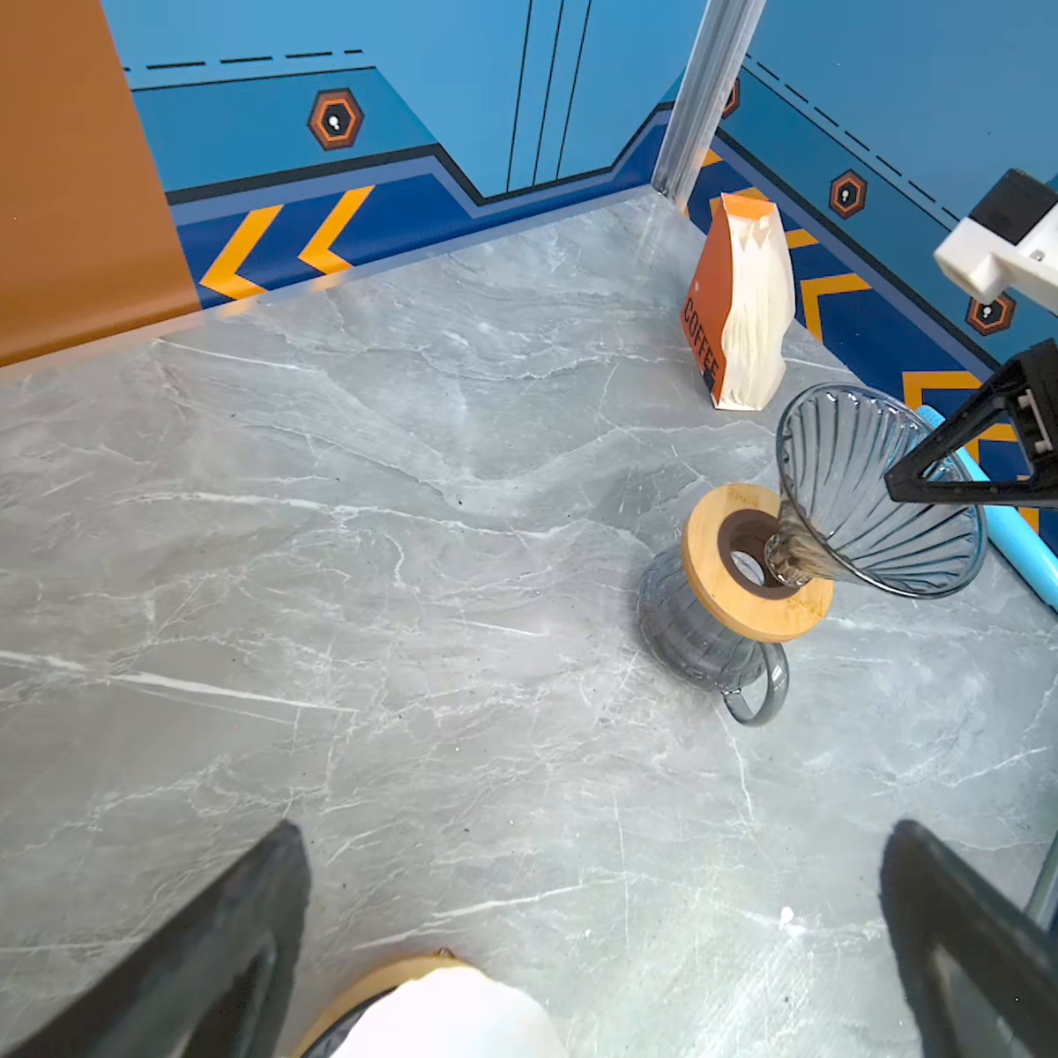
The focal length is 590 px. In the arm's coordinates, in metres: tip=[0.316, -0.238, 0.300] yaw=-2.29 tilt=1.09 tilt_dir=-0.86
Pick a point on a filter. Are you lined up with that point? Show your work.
Filter: pixel (451, 1017)
Where the gripper would land if lowered vertically: (458, 931)
Gap right in the picture ~ -0.012 m
Gap up in the picture ~ -0.025 m
Picture right, in the arm's axes = (cos(yaw), sin(yaw)) = (cos(-2.29), sin(-2.29)) = (-0.659, -0.752)
Picture up, in the arm's axes = (-sin(yaw), cos(yaw)) = (0.752, -0.659)
Move = gap right * picture right + gap up * picture up = -0.012 * (-0.659, -0.752) + (-0.025) * (0.752, -0.659) = (-0.011, 0.025) m
New position = tip + move = (0.316, -0.238) + (-0.011, 0.025) = (0.305, -0.213) m
Length of the move = sqrt((-0.011)**2 + 0.025**2) = 0.027 m
Lined up (within 0.02 m)? 0.027 >= 0.02, so no
